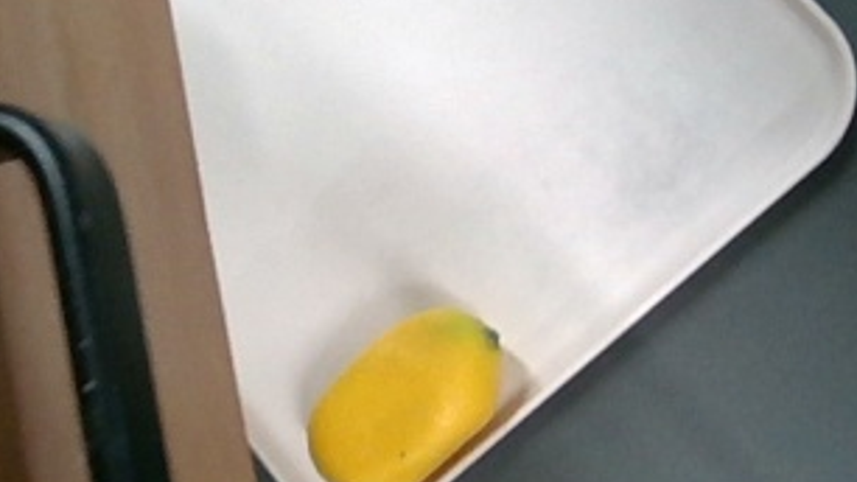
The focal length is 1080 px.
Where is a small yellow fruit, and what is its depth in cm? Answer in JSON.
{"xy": [407, 407], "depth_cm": 37.9}
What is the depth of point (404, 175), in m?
0.421
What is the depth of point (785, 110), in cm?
38.4
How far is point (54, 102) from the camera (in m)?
0.213
